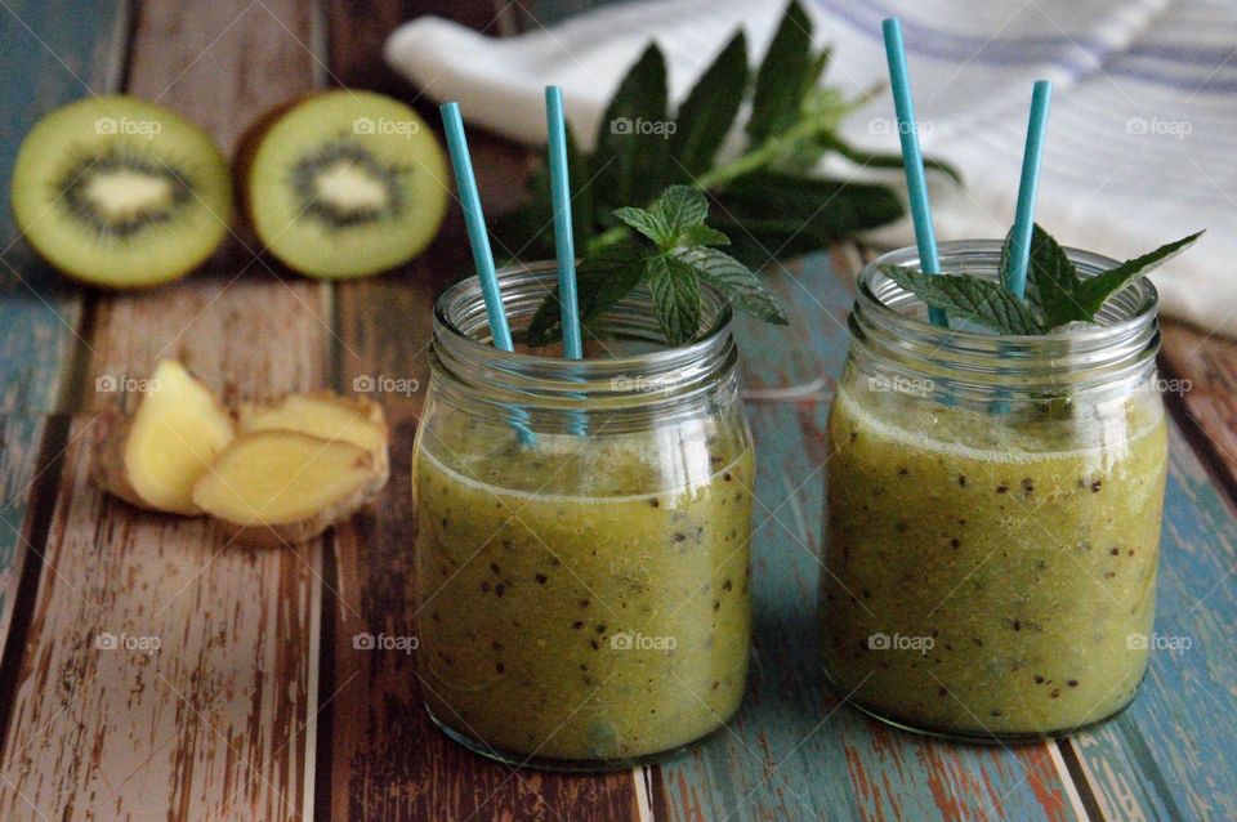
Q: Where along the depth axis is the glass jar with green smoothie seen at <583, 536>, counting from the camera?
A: It's 49 centimetres away.
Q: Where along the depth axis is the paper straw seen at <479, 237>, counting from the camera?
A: It's 50 centimetres away.
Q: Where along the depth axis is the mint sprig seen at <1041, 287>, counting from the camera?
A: It's 52 centimetres away.
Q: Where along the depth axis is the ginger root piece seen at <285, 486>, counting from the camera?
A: It's 62 centimetres away.
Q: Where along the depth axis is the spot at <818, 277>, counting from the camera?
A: It's 79 centimetres away.
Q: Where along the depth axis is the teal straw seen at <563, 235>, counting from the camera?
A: It's 50 centimetres away.
